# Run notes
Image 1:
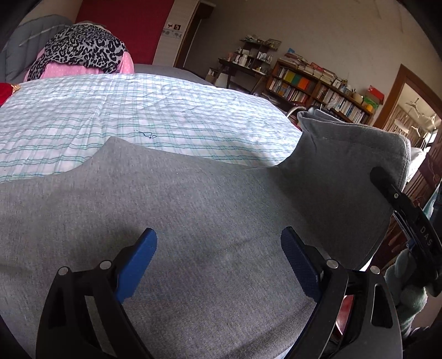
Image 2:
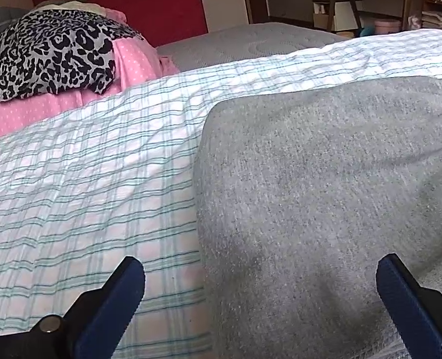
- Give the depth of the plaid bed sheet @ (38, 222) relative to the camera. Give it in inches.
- approx. 12.2 inches
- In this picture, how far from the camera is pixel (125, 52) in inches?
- approx. 33.6 inches
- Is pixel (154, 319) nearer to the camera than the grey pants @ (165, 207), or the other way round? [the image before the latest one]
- pixel (154, 319)
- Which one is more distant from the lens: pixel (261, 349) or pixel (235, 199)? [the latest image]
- pixel (235, 199)
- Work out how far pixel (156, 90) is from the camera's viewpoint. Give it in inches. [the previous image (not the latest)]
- approx. 18.9 inches
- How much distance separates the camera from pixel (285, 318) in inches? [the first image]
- approx. 4.3 inches
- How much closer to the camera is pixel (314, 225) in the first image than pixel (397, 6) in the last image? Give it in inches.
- 78.2 inches
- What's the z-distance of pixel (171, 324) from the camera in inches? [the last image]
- approx. 7.0 inches
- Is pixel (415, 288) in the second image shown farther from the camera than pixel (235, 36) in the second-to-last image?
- no
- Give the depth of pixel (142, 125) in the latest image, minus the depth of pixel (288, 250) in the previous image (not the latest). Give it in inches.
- 13.4 inches
